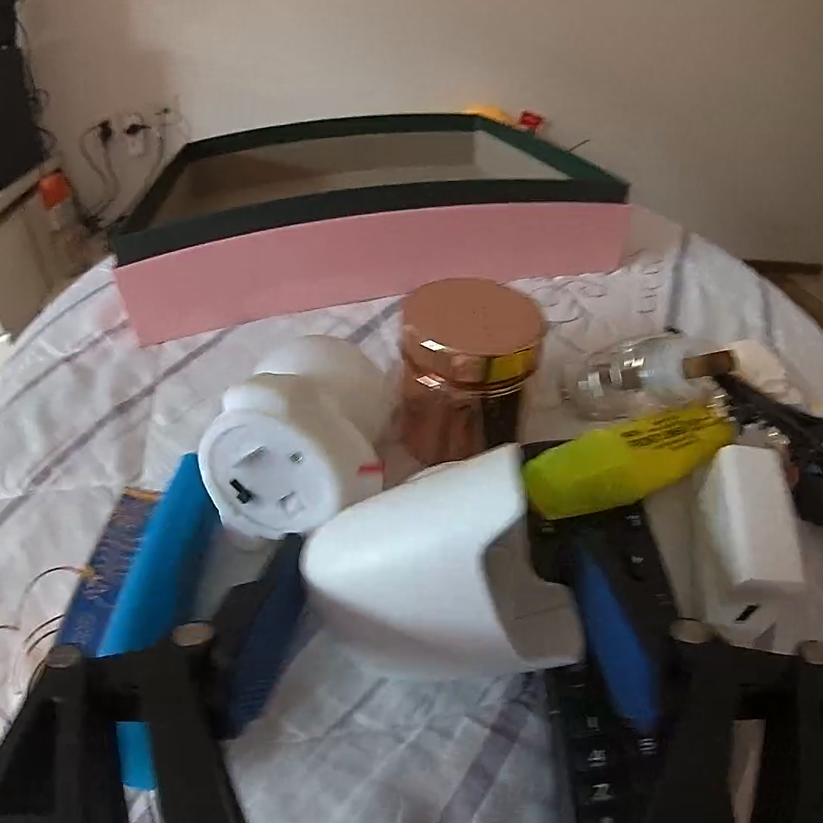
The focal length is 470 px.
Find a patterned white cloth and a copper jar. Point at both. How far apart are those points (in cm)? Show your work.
Patterned white cloth: pixel (378, 790), depth ≈ 8.3 cm
Copper jar: pixel (470, 335), depth ≈ 13.2 cm
Difference across the image ≈ 11.3 cm
Depth difference = 13.2 − 8.3 = 4.9 cm
Distance = √(difference across the image² + depth difference²) = √(11.3² + 4.9²) = 12.3 cm
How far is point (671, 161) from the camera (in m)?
1.456
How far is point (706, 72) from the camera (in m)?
1.189
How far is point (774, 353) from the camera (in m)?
0.215
